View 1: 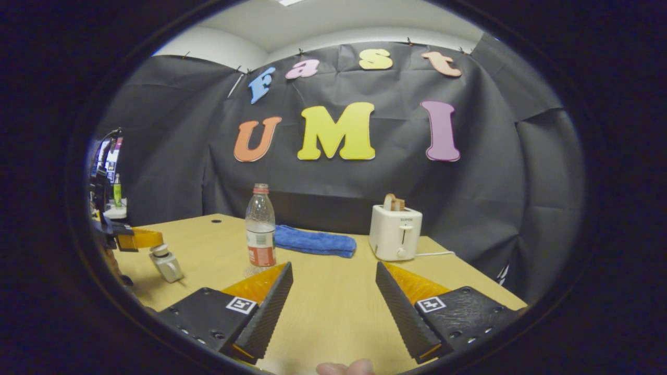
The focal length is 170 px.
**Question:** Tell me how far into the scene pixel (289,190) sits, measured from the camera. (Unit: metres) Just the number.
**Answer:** 0.753

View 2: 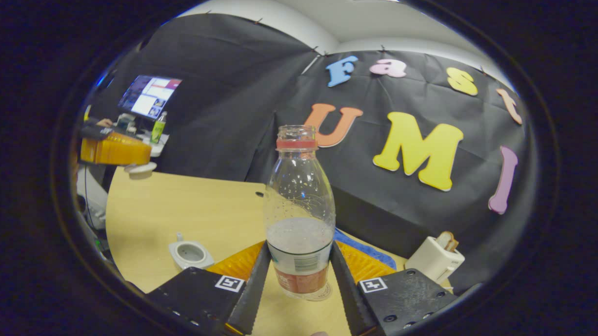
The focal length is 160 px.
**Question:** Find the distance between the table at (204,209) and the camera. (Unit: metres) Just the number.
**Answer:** 0.432

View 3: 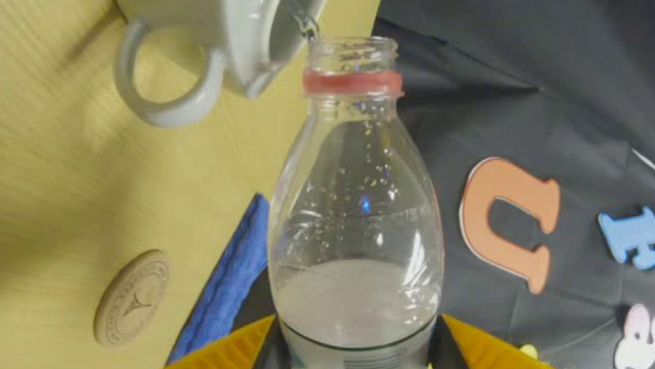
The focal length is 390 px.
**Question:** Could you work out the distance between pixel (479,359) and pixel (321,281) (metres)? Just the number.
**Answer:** 0.058

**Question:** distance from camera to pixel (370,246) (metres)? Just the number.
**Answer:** 0.103

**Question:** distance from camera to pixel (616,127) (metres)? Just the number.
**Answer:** 1.051

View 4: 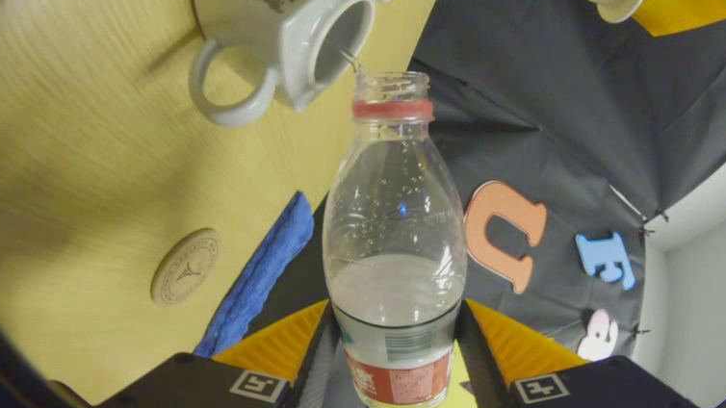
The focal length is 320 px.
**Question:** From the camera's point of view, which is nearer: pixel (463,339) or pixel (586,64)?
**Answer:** pixel (463,339)

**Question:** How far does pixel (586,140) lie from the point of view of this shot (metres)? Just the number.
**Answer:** 0.998

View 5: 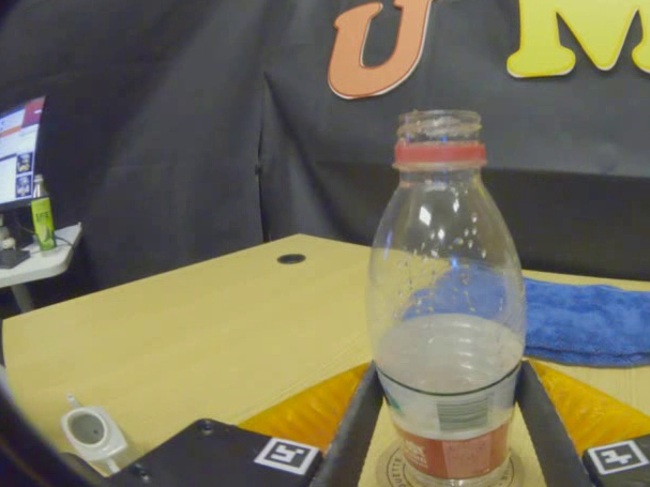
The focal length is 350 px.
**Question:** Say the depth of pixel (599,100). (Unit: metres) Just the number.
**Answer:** 0.317

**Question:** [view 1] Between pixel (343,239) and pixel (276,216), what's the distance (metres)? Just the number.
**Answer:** 0.379

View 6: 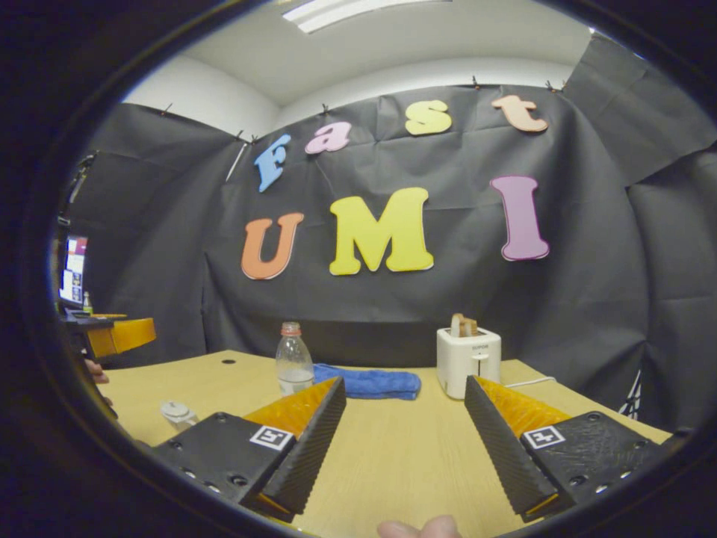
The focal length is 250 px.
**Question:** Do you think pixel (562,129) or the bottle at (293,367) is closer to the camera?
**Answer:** bottle at (293,367)

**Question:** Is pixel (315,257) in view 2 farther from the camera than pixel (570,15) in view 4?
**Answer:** no

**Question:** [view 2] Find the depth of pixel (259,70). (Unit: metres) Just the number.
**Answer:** 0.998

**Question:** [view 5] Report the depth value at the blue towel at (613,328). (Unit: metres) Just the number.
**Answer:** 0.251

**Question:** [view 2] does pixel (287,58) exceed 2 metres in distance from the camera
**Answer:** no

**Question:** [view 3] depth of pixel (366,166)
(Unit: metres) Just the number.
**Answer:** 0.102

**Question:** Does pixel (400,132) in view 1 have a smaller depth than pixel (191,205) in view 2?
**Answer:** no

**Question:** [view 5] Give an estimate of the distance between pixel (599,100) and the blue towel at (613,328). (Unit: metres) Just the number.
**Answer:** 0.353

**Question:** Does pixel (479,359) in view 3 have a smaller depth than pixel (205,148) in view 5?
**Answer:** yes

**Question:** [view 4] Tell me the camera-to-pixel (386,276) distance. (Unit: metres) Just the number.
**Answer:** 0.106

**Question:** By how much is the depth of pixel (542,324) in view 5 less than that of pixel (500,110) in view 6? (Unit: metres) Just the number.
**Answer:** 0.389

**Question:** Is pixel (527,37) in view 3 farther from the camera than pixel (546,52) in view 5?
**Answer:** yes

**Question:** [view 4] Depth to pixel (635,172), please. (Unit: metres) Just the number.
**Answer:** 1.013

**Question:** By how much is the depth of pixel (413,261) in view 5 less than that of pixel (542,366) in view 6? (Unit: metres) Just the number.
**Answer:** 0.392

